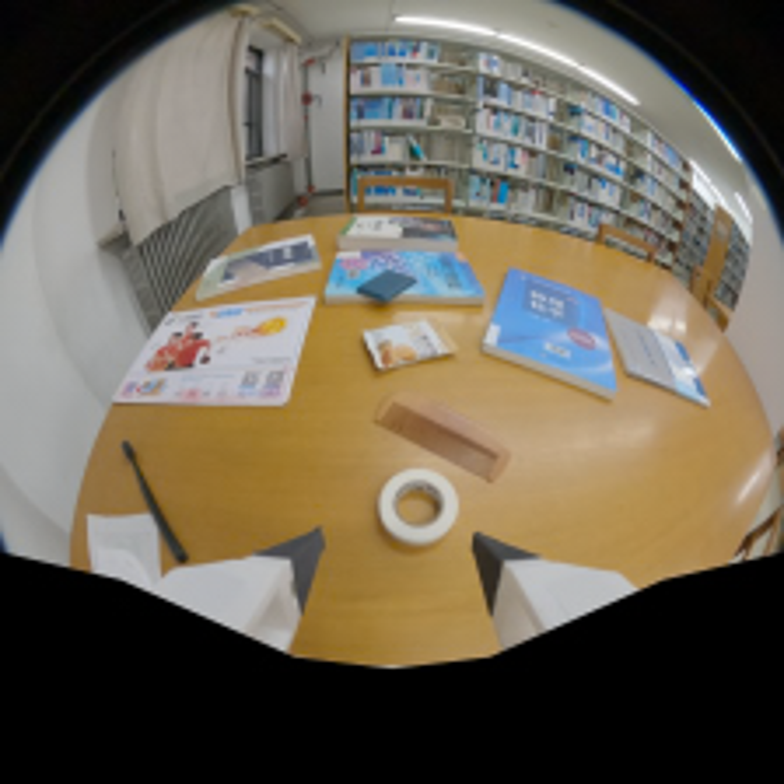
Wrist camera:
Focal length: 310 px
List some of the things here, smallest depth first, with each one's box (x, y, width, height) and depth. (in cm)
- black pen: [122, 441, 67, 123]; 19.8 cm
- white tape roll: [378, 469, 80, 77]; 25.4 cm
- blue book: [483, 270, 133, 129]; 41.5 cm
- dark blue card: [357, 270, 59, 31]; 45.9 cm
- blue book: [326, 252, 157, 52]; 49.5 cm
- wooden chair: [357, 175, 95, 39]; 95.5 cm

